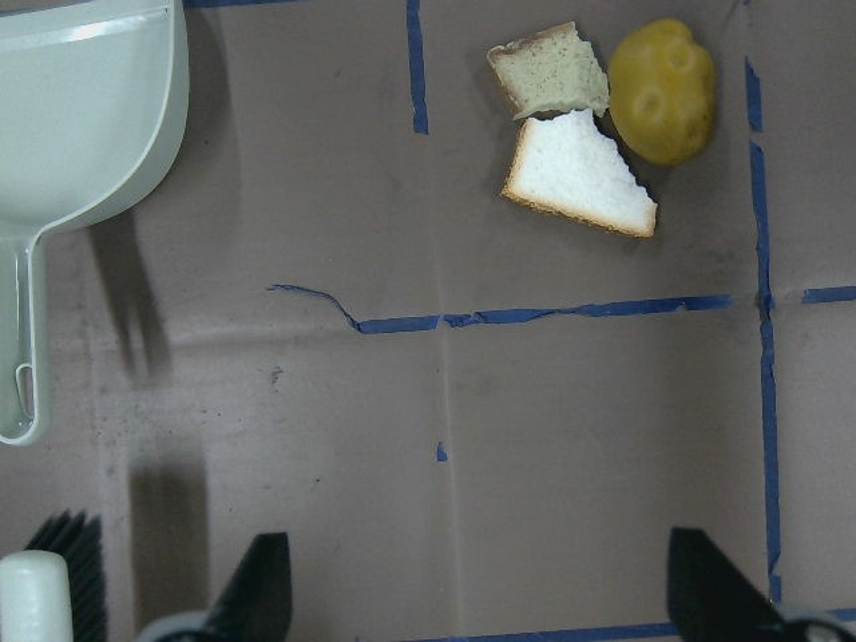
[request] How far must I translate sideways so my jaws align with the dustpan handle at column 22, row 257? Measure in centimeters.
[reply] 26.4 cm to the left
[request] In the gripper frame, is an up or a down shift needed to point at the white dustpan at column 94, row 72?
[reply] up
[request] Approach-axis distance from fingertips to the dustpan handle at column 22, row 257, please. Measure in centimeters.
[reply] about 22.9 cm
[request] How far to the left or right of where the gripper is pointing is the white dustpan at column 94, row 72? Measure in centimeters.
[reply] 24.9 cm to the left
